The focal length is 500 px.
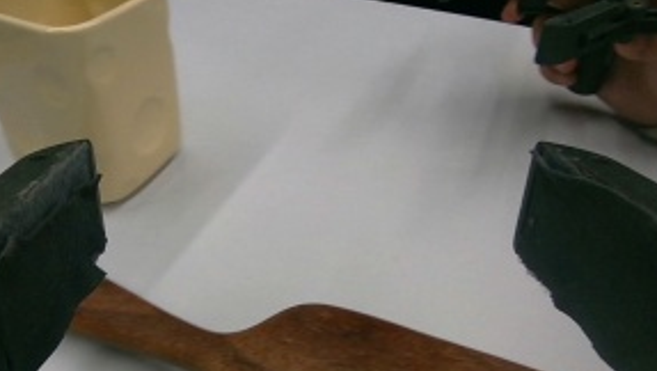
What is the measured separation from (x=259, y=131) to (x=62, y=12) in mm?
144

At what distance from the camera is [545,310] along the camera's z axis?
25.6 cm

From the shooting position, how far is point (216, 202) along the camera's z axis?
29.0 centimetres

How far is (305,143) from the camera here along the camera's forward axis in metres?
0.343

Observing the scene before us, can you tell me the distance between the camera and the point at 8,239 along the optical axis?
2.56 inches

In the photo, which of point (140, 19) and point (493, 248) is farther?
point (493, 248)

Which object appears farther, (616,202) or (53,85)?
(53,85)

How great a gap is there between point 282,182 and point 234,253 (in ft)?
0.214

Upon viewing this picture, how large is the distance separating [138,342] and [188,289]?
0.169 feet

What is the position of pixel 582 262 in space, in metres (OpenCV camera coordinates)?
(0.041, 0.013, 0.086)

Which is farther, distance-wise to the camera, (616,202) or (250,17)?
(250,17)

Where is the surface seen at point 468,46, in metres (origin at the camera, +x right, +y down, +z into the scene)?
(0.128, -0.129, 0.477)

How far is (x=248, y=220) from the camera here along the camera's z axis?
281 millimetres

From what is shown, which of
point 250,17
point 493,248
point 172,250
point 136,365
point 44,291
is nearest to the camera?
point 44,291

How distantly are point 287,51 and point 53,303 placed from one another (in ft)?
1.291

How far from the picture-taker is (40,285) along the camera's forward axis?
0.073 meters

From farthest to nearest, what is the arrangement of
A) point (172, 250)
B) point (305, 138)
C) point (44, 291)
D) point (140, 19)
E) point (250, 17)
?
1. point (250, 17)
2. point (305, 138)
3. point (172, 250)
4. point (140, 19)
5. point (44, 291)

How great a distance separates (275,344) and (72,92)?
0.491ft

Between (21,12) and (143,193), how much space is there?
4.70 inches

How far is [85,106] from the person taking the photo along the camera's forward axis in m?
0.228

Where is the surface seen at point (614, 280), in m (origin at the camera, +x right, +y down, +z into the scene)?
(0.043, 0.014, 0.080)

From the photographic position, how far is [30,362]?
0.071 metres

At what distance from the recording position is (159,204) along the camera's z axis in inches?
11.19
